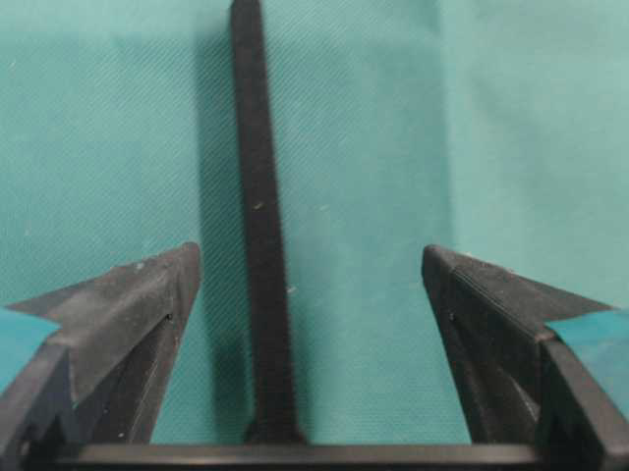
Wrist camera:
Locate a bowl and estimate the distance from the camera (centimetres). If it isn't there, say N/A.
N/A
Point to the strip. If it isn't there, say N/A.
(262, 226)
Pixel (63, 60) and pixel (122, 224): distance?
Just about 6 cm.
